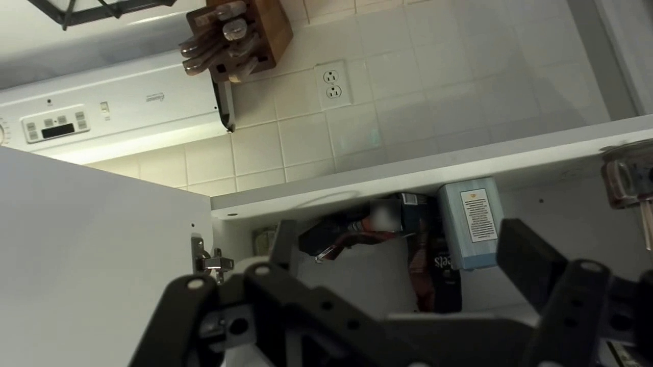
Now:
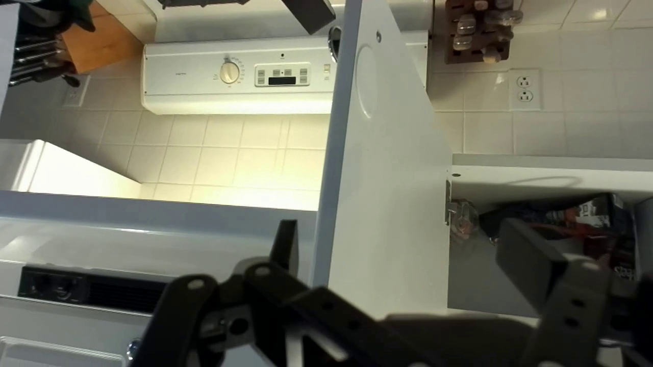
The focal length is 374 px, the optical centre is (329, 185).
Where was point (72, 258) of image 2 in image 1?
out of view
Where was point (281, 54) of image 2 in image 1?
[48, 100]
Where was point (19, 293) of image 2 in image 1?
out of view
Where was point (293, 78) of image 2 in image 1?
[70, 125]
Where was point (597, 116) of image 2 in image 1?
[405, 99]
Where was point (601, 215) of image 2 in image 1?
[394, 217]
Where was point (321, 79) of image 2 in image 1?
[101, 120]
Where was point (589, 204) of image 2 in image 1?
[383, 207]
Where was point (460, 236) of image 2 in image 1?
hidden
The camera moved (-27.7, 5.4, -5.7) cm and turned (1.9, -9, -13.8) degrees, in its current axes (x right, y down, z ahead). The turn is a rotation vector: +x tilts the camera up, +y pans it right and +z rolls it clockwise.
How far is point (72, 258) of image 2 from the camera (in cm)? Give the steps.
Same point in image 1: out of view, so can't triangulate
Estimated depth ≈ 61.5 cm
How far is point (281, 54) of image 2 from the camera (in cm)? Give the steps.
Same point in image 1: (48, 100)
Lens distortion: small
Corrected for the turn = (48, 100) rotated by (-1.9, 9, 13.8) degrees = (155, 69)
Shift in x = 155 − 281 = -126 px
Pixels from centre = 155 − 329 = -174 px
Depth = (focal length × move right − pixels from centre × move ahead) / shift = (374 × (-27.7) − (-174) × (-5.7)) / (-126) = (-10359.8 − 991.8) / (-126) = -11351.6 / (-126) = 90.1 cm
